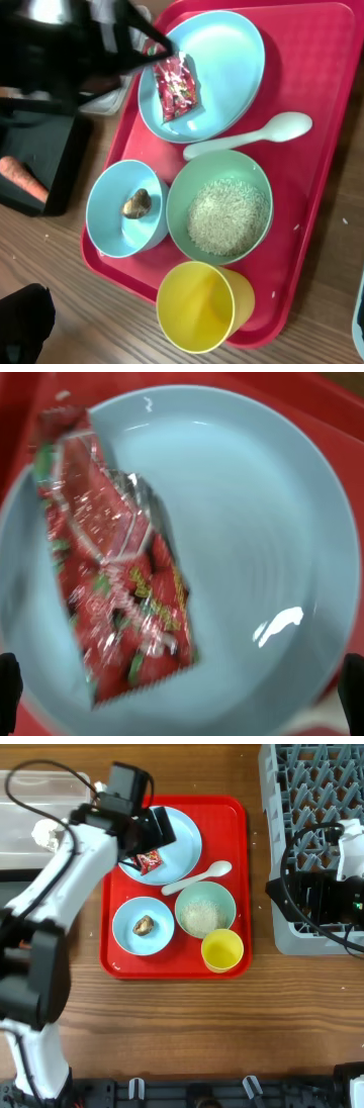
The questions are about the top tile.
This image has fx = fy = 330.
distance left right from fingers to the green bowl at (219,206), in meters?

Right by 0.016 m

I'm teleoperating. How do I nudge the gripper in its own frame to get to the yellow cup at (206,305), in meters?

Right by 0.002 m, down by 0.189 m, forward by 0.186 m

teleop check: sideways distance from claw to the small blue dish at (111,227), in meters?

Left by 0.124 m

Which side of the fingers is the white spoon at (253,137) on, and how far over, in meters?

Right by 0.055 m

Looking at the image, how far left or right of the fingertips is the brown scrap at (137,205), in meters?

Left by 0.083 m

